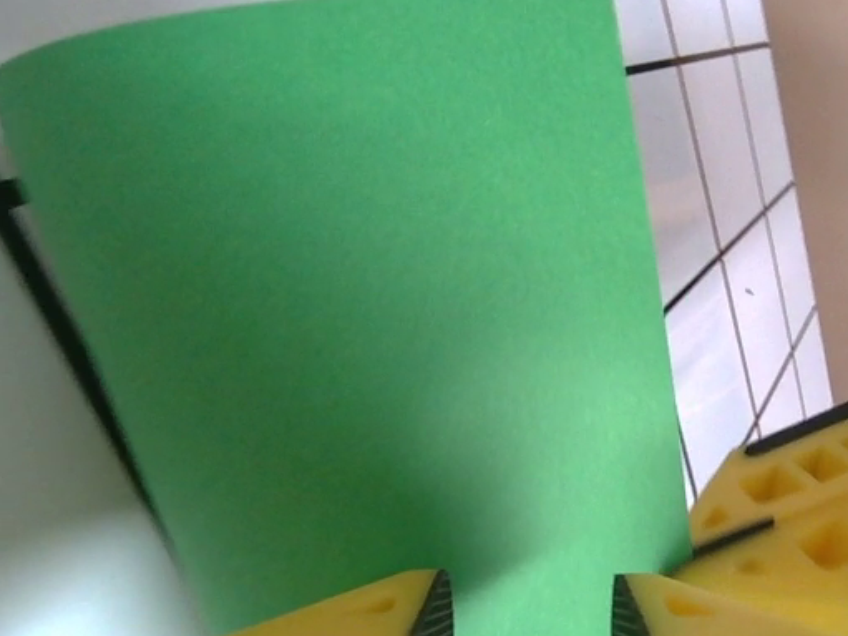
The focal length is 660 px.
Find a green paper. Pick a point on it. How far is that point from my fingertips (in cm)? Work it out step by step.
Where the fingertips would meet: pixel (532, 601), depth ≈ 9.4 cm
Green paper: pixel (347, 238), depth ≈ 8.7 cm
Ahead = object depth − fingertip depth = 8.7 − 9.4 = -0.7 cm
Right of the fingertips ≈ -2.5 cm
Down from the fingertips ≈ -5.1 cm
Straight-line distance = √(ahead² + right² + down²) = √((-0.7)² + (-2.5)² + (-5.1)²) = 5.7 cm
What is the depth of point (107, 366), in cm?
9.5
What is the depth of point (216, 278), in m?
0.085
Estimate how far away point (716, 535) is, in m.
0.122
